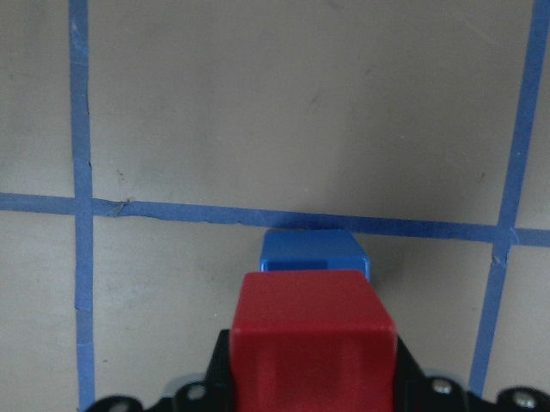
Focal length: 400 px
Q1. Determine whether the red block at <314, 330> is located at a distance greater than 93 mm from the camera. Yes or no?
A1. yes

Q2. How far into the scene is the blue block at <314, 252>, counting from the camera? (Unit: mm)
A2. 185 mm

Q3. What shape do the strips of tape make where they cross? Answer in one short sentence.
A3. The strips of tape make a cross shape where they meet.

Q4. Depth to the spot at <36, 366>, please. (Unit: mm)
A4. 241 mm

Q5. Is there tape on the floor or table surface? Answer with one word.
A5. Yes

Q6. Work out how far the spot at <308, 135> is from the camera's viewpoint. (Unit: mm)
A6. 216 mm

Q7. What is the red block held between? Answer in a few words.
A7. The black gripper's fingers

